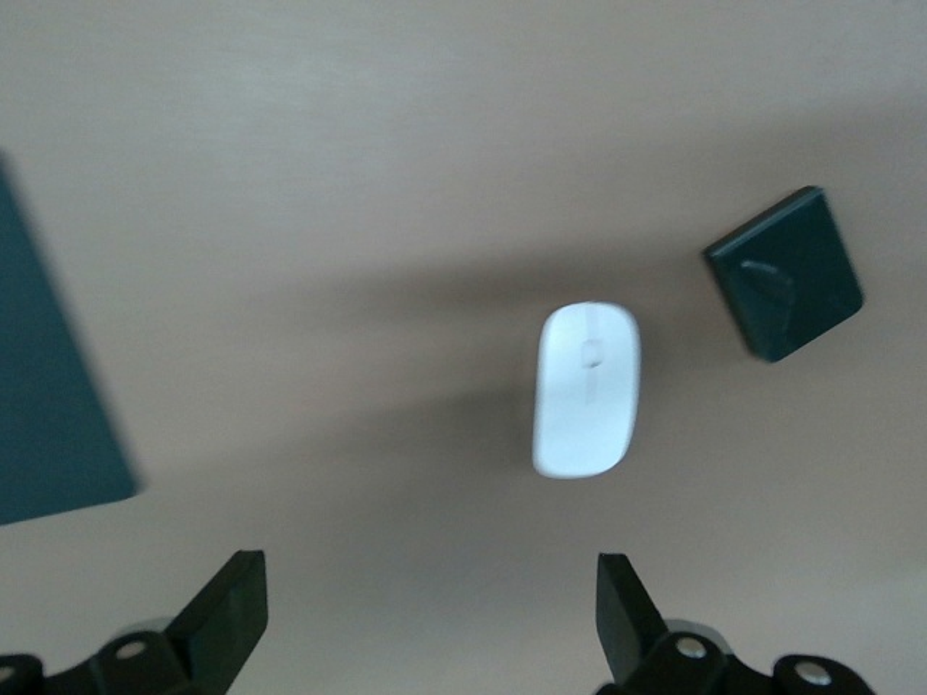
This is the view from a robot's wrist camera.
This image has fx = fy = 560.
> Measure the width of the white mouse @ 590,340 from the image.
62 mm.
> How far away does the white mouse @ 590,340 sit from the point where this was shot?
330 mm.
